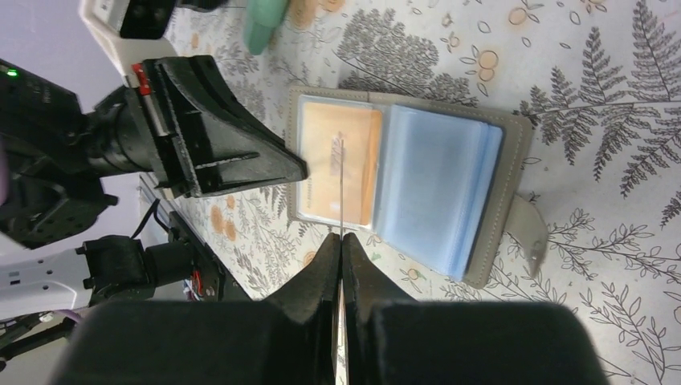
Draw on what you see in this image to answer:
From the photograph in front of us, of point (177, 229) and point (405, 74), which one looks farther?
point (177, 229)

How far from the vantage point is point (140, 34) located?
0.778ft

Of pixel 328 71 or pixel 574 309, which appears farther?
pixel 328 71

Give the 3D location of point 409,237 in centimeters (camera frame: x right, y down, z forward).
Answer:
(4.3, 2.6, 22.7)

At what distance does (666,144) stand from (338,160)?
171mm

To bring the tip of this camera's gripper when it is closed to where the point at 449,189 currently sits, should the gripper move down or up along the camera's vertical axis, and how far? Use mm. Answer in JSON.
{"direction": "up", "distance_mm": 22}

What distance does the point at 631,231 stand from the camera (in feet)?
0.509

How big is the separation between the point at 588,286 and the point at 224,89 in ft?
0.870

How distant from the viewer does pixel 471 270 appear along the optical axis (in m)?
0.214

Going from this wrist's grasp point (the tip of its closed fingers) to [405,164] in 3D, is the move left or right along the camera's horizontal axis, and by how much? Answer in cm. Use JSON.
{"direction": "right", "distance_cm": 4.0}

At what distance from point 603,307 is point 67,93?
36.3cm

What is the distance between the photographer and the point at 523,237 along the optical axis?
19.0cm

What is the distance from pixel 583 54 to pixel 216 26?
38.7cm

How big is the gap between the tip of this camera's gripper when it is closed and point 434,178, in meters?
0.086

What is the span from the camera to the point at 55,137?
24.5 cm

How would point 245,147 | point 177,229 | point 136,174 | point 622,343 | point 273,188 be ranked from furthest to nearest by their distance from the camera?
point 136,174
point 177,229
point 273,188
point 245,147
point 622,343

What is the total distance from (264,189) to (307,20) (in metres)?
0.174

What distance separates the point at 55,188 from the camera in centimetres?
27.6

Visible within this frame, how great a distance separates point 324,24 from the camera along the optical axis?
278 millimetres

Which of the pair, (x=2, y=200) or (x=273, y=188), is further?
(x=273, y=188)

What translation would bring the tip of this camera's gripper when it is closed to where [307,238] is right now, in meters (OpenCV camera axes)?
(-0.033, 0.022, 0.183)

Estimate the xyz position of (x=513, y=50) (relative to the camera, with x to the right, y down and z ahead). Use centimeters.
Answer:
(8.9, -7.7, 18.0)

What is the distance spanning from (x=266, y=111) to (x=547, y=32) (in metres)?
0.259

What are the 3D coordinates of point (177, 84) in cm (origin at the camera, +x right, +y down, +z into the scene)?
(-11.1, -7.5, 23.2)

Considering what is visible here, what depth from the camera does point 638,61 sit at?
5.75 inches

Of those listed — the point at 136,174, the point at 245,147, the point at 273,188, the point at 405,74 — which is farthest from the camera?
the point at 136,174

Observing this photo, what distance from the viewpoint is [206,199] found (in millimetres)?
495
